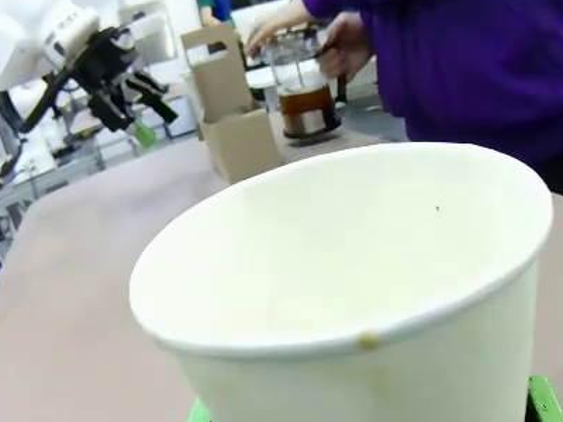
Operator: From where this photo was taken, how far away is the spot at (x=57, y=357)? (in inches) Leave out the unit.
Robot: 16.1
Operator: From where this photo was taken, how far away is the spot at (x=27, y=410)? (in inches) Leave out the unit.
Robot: 13.6
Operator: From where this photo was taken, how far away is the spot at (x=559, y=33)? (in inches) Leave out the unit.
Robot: 20.8
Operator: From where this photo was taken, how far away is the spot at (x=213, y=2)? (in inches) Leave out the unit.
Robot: 165.6
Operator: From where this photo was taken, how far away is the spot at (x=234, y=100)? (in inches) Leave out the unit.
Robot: 30.6
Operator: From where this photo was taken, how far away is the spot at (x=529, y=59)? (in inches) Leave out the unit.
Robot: 21.8
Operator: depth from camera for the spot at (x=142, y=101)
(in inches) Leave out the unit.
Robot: 29.5
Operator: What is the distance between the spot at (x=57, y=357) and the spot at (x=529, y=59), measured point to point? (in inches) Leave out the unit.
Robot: 23.7
